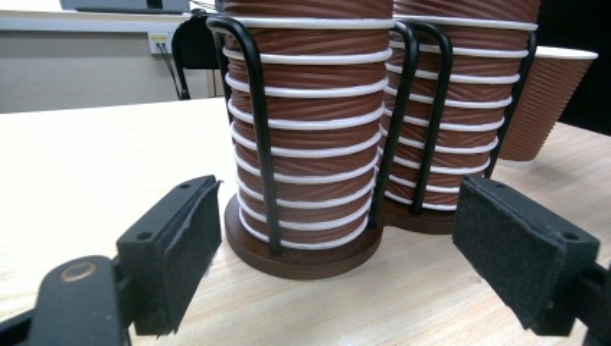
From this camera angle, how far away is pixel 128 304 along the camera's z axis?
0.07m

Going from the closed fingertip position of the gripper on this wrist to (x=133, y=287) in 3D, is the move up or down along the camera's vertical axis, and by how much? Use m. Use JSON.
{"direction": "down", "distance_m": 0.018}

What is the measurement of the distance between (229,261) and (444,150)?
14.6 cm

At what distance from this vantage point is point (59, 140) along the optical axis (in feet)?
1.08

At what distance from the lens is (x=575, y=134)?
15.78 inches

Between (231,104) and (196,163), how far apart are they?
14.6 centimetres

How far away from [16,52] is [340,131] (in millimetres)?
1542

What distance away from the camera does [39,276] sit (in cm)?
16.7

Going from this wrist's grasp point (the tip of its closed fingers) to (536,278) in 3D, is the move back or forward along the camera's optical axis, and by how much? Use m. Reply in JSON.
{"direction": "back", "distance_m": 0.044}

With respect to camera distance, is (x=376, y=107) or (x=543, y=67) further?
(x=543, y=67)

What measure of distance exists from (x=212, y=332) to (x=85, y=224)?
129 millimetres

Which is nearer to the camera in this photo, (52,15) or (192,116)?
(192,116)

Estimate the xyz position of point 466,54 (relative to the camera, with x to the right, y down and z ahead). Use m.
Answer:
(0.087, -0.064, 0.167)

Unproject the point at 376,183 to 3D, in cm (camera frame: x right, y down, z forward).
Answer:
(4.3, 0.7, 18.6)

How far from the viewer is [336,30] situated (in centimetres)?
12.6

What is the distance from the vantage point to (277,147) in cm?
14.8

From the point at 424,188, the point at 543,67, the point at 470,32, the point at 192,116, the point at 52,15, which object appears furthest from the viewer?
the point at 52,15

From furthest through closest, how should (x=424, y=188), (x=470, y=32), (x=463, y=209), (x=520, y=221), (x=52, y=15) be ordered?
(x=52, y=15), (x=424, y=188), (x=470, y=32), (x=463, y=209), (x=520, y=221)

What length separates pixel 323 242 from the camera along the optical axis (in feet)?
0.57

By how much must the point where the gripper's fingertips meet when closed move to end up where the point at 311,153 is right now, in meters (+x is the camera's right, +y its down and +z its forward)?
(-0.007, -0.016, 0.034)

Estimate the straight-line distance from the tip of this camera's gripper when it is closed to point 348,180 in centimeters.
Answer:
5.1

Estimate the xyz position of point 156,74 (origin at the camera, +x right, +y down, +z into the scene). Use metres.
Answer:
(-0.646, -0.430, 1.356)

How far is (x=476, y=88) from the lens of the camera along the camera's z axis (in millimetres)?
176

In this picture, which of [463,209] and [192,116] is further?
[192,116]

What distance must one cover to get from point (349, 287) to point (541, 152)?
1.020 ft

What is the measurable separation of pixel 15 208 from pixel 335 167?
23.2cm

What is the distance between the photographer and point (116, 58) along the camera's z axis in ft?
4.18
